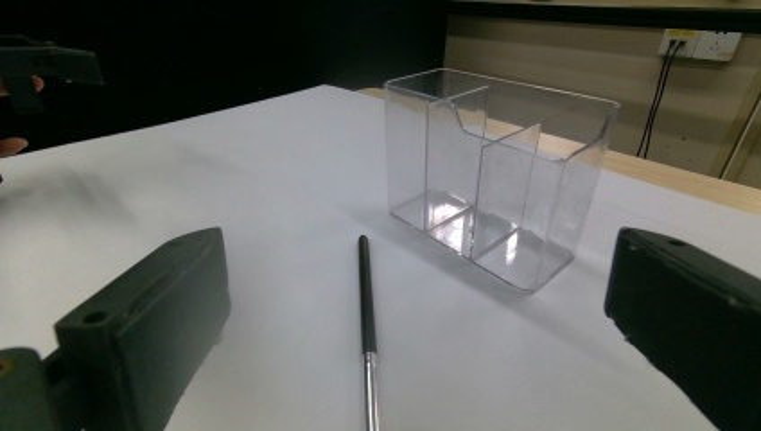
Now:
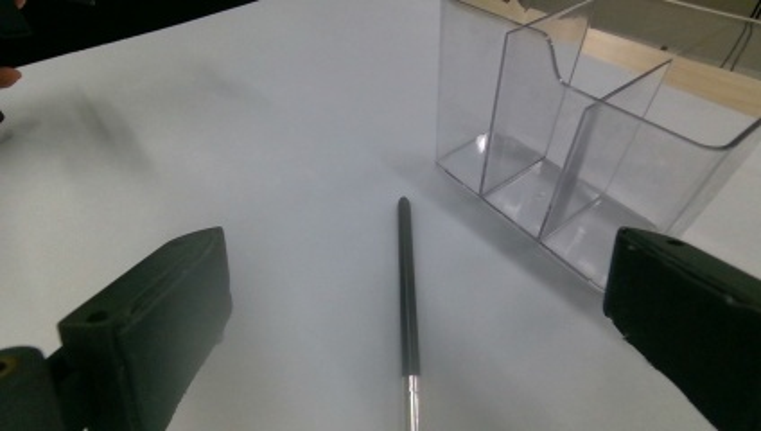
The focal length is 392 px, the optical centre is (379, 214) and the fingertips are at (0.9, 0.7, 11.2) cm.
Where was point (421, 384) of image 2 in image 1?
[379, 361]
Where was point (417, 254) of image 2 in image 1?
[374, 273]
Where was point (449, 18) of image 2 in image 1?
[390, 102]
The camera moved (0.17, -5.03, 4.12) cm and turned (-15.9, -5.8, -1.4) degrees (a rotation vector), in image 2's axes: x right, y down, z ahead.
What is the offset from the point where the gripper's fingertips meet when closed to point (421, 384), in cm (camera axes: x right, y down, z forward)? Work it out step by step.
Match in image 1: (379, 361)
Lens distortion: small
With the camera's turn undone = (379, 361) rotated by (15.9, 5.8, 1.4) degrees = (416, 247)
Parallax in y = 247 - 384 = -137 px
Pixels from centre = 247 - 214 = 33 px
Depth = (focal length * move down - pixels from centre * move ahead) / parallax = (392 * (-5.03) - 33 * 4.12) / (-137) = (-1971.76 - 135.96) / (-137) = -2107.72 / (-137) = 15.4 cm
Right of the camera = (x - centre x) * depth / focal length = (421 - 379) * 15.4 / 392 = 1.7 cm
Down from the camera = (y - centre y) * depth / focal length = (384 - 214) * 15.4 / 392 = 6.7 cm
From the fingertips = (right, down, depth) - fingertips = (1.7, 6.7, 15.4) - (0.9, 0.7, 11.2) = (0.8, 6.0, 4.2) cm
Would closing now pinch that exact spot? no
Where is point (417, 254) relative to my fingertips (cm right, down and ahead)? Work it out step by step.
Match in image 1: (374, 273)
Lens distortion: small
With the camera's turn undone = (374, 273) rotated by (15.9, 5.8, 1.4) degrees = (414, 164)
Parallax in y = 164 - 254 = -90 px
Pixels from centre = 164 - 214 = -50 px
Depth = (focal length * move down - pixels from centre * move ahead) / parallax = (392 * (-5.03) - (-50) * 4.12) / (-90) = (-1971.76 - (-206)) / (-90) = -1765.76 / (-90) = 19.6 cm
Right of the camera = (x - centre x) * depth / focal length = (417 - 379) * 19.6 / 392 = 1.9 cm
Down from the camera = (y - centre y) * depth / focal length = (254 - 214) * 19.6 / 392 = 2.0 cm
From the fingertips = (right, down, depth) - fingertips = (1.9, 2.0, 19.6) - (0.9, 0.7, 11.2) = (1.0, 1.3, 8.4) cm
Would closing now pinch that exact spot? no
